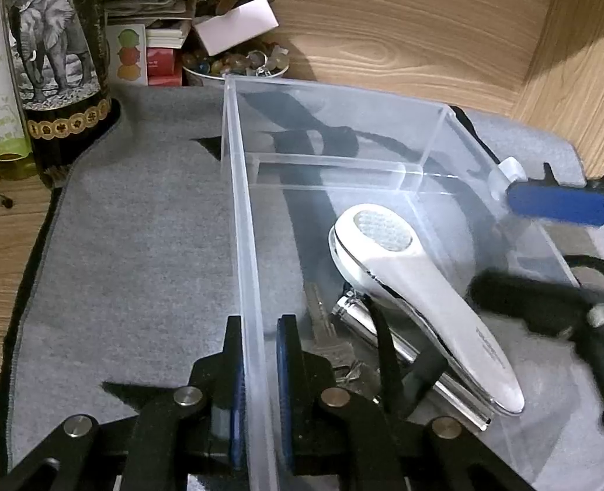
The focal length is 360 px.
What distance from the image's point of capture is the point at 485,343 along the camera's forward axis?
16.4cm

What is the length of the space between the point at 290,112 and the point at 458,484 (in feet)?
0.718

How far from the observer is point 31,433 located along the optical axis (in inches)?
4.45

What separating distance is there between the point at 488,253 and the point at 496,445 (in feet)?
0.380

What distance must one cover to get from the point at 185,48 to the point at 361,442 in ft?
1.100

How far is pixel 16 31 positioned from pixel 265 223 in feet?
0.674

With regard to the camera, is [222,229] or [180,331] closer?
[180,331]

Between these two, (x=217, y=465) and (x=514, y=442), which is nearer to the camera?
(x=217, y=465)

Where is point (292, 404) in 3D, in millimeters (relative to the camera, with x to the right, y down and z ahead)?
(-1, 37, 77)

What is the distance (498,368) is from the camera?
6.27 inches

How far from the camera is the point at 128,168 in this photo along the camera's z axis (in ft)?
0.763

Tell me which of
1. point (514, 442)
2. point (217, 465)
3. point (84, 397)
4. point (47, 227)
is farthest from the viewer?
point (47, 227)

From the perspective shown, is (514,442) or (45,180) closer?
(514,442)

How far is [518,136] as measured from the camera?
1.335 feet

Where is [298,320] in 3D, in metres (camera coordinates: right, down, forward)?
(-0.001, 0.039, 0.186)

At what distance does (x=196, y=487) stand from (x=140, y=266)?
0.123m

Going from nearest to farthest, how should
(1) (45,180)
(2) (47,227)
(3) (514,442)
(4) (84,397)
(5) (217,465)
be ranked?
1. (5) (217,465)
2. (4) (84,397)
3. (3) (514,442)
4. (2) (47,227)
5. (1) (45,180)

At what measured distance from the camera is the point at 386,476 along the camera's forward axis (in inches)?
2.20

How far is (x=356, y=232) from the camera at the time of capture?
0.186 m

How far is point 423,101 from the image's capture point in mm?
231

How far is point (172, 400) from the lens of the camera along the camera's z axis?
7.4 cm

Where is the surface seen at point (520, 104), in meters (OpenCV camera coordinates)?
(0.374, -0.229, 0.488)

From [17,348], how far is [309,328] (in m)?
0.158
